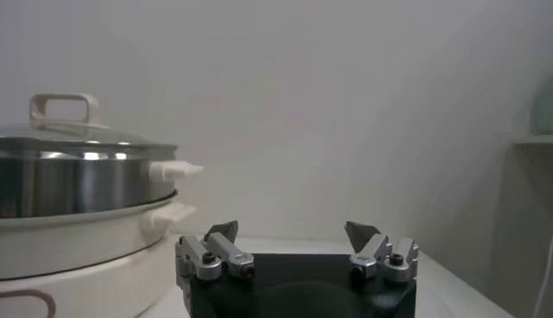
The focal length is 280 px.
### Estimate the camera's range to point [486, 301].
Roughly 0.447 m.

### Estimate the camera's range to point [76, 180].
Roughly 0.279 m.

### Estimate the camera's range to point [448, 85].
Roughly 0.693 m.

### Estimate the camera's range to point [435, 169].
Roughly 0.708 m.

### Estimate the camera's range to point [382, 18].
Roughly 0.677 m.

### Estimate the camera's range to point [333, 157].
Roughly 0.699 m.

